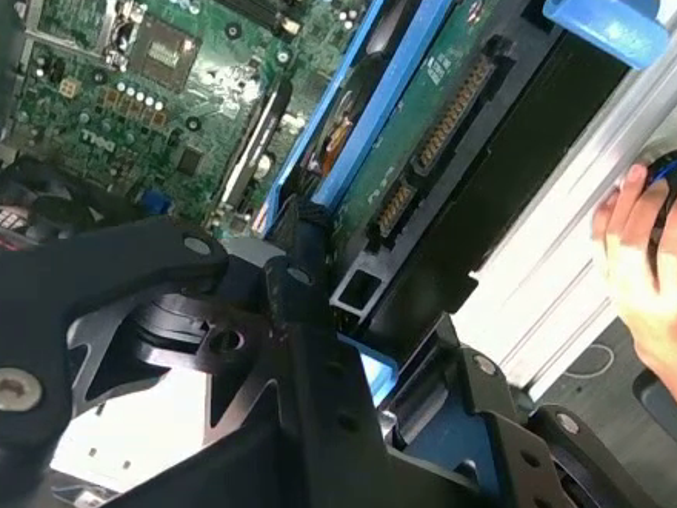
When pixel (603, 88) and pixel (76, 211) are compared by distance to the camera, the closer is pixel (603, 88).
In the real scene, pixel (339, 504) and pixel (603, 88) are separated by three inches, point to point.
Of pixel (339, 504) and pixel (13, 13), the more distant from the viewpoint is pixel (13, 13).
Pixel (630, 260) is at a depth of eighteen inches.
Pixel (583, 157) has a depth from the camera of twenty inches.
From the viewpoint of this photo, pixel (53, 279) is three inches away.
